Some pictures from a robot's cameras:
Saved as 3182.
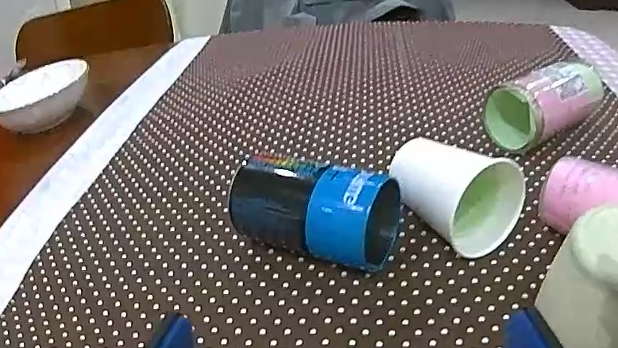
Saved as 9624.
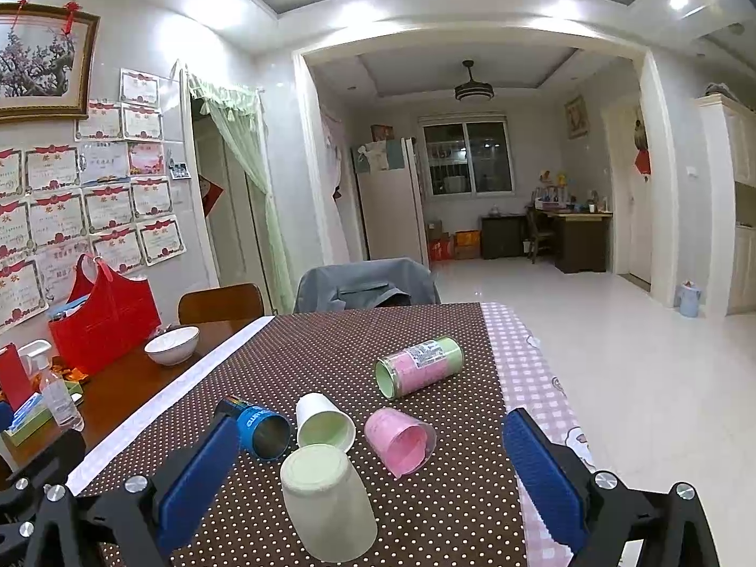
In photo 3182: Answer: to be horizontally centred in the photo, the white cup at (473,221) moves left.
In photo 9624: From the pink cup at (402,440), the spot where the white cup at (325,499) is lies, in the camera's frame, 7 centimeters left, 0 centimeters down and 12 centimeters back.
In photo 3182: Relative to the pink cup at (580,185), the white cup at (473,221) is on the left in the image.
